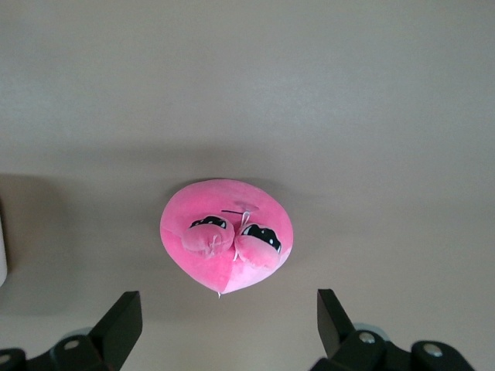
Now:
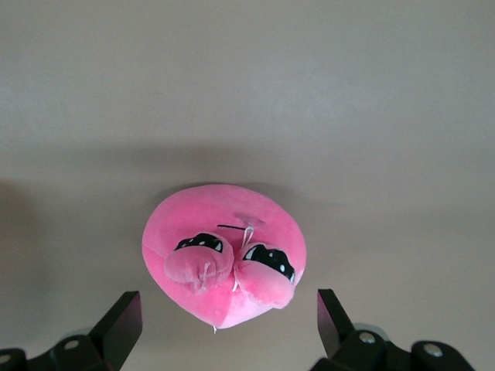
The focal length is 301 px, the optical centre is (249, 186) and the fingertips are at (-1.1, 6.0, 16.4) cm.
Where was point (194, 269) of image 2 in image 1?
[205, 240]
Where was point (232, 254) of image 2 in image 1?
[233, 231]
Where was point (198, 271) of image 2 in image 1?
[208, 241]
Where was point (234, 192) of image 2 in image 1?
[234, 185]
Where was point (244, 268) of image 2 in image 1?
[242, 241]
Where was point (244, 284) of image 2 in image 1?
[242, 252]
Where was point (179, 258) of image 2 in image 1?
[194, 233]
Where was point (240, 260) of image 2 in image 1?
[239, 235]
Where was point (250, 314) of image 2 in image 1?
[247, 281]
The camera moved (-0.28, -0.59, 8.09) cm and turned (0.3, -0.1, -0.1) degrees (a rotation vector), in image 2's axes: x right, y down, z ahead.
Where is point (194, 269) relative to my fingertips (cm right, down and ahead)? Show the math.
Match in image 1: (205, 240)
Lens distortion: small
Corrected for the turn = (205, 240) rotated by (-0.3, 0.1, 0.1) degrees = (205, 242)
Parallax in y = 242 - 269 = -27 px
Pixels from centre = 242 - 186 = 56 px
Depth = (focal length * move down - pixels from centre * move ahead) / parallax = (301 * (-0.59) - 56 * 8.09) / (-27) = (-177.59 - 453.04) / (-27) = -630.63 / (-27) = 23.4 cm
Right of the camera = (x - centre x) * depth / focal length = (194 - 249) * 23.4 / 301 = -4.3 cm
Down from the camera = (y - centre y) * depth / focal length = (269 - 186) * 23.4 / 301 = 6.5 cm
From the fingertips = (right, down, depth) - fingertips = (-4.3, 6.5, 23.4) - (-1.1, 6.0, 16.4) = (-3.2, 0.5, 7.0) cm
Is that point where the fingertips would close? no
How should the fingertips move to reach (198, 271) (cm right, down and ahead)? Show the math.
Match in image 1: (208, 241)
Lens distortion: small
Corrected for the turn = (208, 241) rotated by (-0.3, 0.1, 0.1) degrees = (208, 243)
Parallax in y = 243 - 271 = -28 px
Pixels from centre = 243 - 186 = 57 px
Depth = (focal length * move down - pixels from centre * move ahead) / parallax = (301 * (-0.59) - 57 * 8.09) / (-28) = (-177.59 - 461.13) / (-28) = -638.72 / (-28) = 22.8 cm
Right of the camera = (x - centre x) * depth / focal length = (198 - 249) * 22.8 / 301 = -3.9 cm
Down from the camera = (y - centre y) * depth / focal length = (271 - 186) * 22.8 / 301 = 6.4 cm
From the fingertips = (right, down, depth) - fingertips = (-3.9, 6.4, 22.8) - (-1.1, 6.0, 16.4) = (-2.8, 0.4, 6.4) cm
Is that point where the fingertips would close? no
